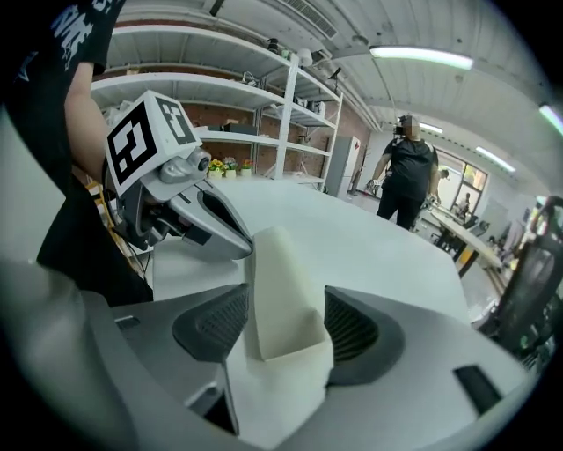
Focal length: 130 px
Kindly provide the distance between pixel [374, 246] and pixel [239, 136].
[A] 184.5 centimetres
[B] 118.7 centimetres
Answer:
[B]
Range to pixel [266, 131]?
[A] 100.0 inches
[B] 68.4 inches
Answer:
[B]
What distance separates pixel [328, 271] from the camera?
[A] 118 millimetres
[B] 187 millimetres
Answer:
[B]
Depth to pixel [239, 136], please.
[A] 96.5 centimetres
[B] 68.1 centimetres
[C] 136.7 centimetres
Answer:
[A]
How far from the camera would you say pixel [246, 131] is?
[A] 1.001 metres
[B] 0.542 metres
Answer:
[A]
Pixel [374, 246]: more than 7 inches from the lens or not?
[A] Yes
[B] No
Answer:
[A]
